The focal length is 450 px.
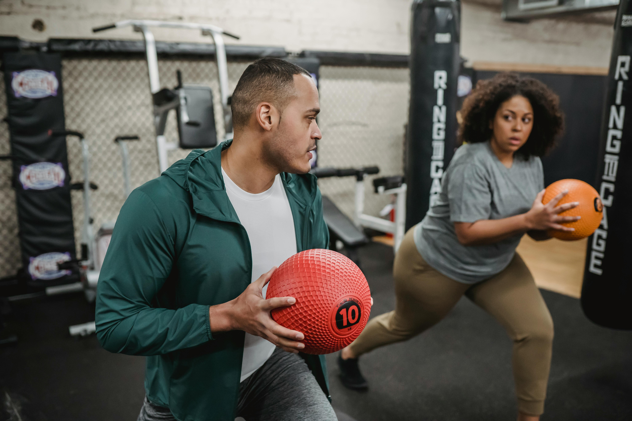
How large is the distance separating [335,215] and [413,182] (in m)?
1.15

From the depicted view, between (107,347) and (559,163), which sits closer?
(107,347)

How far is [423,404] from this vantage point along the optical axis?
7.70 ft

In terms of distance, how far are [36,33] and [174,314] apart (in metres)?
3.80

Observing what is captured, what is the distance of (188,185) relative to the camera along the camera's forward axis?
3.63 feet

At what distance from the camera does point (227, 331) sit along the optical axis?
1.07 metres

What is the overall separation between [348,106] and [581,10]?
258 centimetres

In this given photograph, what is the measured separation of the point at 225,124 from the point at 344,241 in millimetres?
1362

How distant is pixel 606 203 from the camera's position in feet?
8.17

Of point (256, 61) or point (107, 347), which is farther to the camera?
point (256, 61)

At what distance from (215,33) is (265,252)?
2818mm

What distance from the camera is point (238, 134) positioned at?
1.23m

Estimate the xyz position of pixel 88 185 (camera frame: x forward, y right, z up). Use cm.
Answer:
(353, -178, 20)

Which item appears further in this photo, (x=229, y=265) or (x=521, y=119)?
(x=521, y=119)

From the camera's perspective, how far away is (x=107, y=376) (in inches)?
106

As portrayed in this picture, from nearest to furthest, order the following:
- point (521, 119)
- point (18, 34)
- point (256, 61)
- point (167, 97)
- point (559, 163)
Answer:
1. point (256, 61)
2. point (521, 119)
3. point (167, 97)
4. point (18, 34)
5. point (559, 163)

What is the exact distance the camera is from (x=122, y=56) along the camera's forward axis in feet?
13.0

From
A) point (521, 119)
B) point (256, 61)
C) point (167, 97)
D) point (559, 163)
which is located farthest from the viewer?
point (559, 163)

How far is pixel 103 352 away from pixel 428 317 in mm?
2194

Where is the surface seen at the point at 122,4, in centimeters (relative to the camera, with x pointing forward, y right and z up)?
(404, -174, 186)

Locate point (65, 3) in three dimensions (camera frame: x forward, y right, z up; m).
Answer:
(3.84, -2.15, 1.77)

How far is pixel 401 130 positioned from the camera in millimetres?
5738

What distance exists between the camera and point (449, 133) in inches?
121
